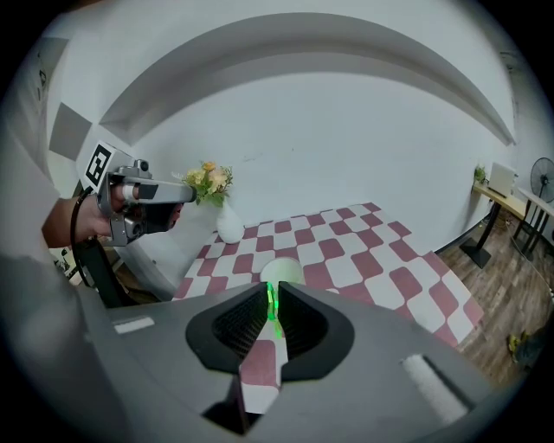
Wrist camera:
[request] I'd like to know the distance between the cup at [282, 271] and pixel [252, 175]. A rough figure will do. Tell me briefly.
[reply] Around 379 mm.
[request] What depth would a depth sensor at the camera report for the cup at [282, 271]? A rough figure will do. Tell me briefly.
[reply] Around 353 mm.
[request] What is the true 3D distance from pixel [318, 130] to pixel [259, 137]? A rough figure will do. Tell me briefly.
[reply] Approximately 226 mm.
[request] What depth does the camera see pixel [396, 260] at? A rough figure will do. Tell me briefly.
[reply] Roughly 275 mm.
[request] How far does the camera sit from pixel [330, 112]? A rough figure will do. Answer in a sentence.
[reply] I'd say 386 mm.
